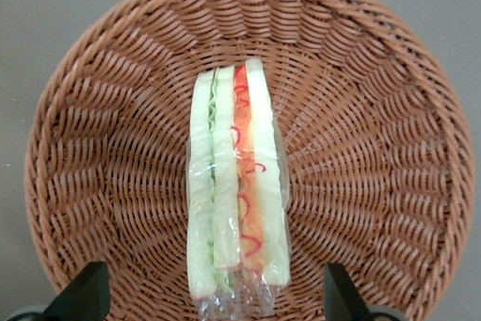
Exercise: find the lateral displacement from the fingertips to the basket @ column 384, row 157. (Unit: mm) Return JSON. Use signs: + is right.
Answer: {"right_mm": 117}
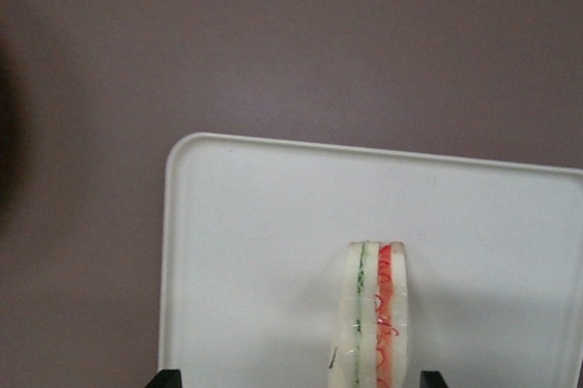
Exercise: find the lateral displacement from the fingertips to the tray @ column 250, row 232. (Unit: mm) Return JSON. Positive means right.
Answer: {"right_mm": -62}
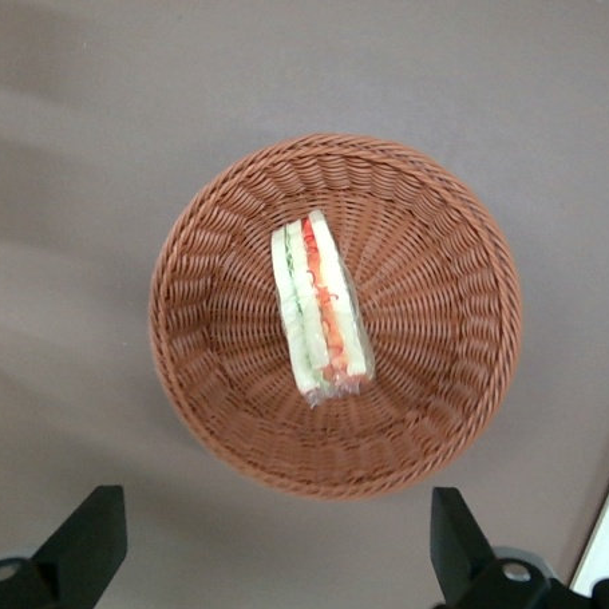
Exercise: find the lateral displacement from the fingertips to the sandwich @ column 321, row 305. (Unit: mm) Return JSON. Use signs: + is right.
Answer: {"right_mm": 14}
